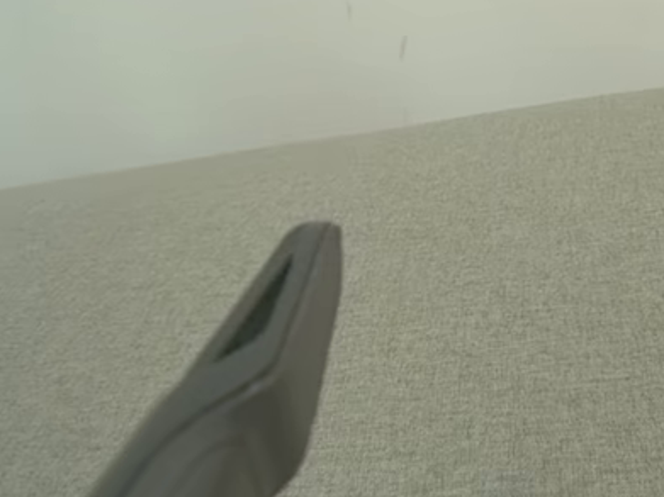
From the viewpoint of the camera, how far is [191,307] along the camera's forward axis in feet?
1.189

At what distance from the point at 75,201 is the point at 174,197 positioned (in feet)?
0.228

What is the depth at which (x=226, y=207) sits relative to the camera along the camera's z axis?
44.1 cm

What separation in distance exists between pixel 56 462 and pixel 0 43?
51.1 cm

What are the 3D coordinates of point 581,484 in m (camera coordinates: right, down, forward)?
(0.069, 0.067, 0.227)

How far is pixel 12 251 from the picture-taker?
18.23 inches

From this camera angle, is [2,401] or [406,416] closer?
[406,416]

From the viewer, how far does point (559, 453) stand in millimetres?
237

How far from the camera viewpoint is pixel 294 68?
2.200 feet

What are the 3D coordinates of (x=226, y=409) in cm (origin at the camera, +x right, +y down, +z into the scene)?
(-1.0, 1.5, 8.6)

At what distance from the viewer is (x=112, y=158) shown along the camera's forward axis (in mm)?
754

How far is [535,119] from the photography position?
0.448m

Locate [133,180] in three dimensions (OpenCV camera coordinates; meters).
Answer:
(-0.111, -0.040, 0.522)

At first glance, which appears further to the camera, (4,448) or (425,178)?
(425,178)

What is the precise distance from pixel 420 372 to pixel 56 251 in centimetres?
23.2

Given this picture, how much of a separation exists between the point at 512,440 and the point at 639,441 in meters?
0.038

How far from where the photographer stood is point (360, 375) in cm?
29.1

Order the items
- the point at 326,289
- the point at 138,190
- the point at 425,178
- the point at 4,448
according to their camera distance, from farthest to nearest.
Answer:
the point at 138,190 > the point at 425,178 > the point at 4,448 > the point at 326,289

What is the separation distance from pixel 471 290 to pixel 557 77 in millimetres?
354

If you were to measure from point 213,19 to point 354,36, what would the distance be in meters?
0.108

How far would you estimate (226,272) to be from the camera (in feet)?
1.244

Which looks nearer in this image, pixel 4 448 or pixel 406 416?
pixel 406 416

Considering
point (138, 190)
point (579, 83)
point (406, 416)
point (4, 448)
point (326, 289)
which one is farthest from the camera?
point (579, 83)
